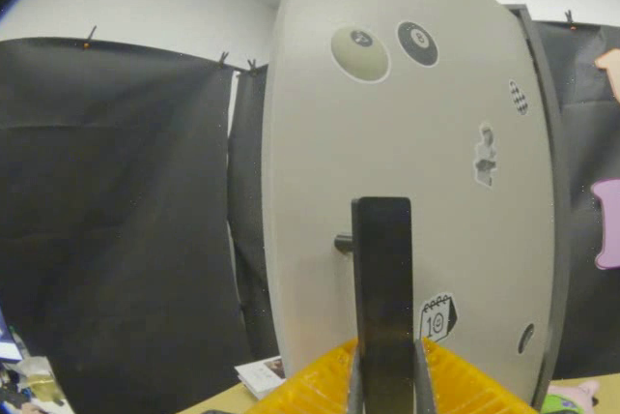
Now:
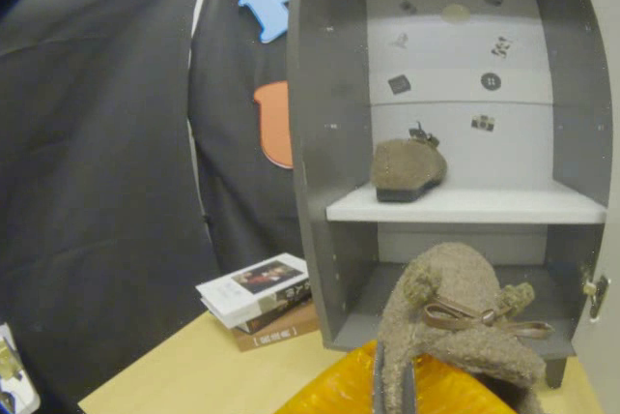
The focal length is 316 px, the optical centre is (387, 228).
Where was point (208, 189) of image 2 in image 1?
[244, 281]
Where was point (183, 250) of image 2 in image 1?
[220, 330]
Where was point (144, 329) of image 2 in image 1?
[181, 387]
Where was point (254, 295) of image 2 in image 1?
[274, 379]
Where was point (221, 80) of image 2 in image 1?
[255, 190]
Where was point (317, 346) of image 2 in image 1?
out of view
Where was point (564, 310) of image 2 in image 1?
out of view
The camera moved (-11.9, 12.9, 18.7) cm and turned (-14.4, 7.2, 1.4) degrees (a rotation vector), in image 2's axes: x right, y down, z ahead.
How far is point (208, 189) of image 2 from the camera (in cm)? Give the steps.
Match in image 1: (244, 281)
Lens distortion: too large to triangulate
Depth: about 97.2 cm
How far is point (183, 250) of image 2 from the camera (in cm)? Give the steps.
Match in image 1: (220, 330)
Lens distortion: too large to triangulate
Depth: about 90.8 cm
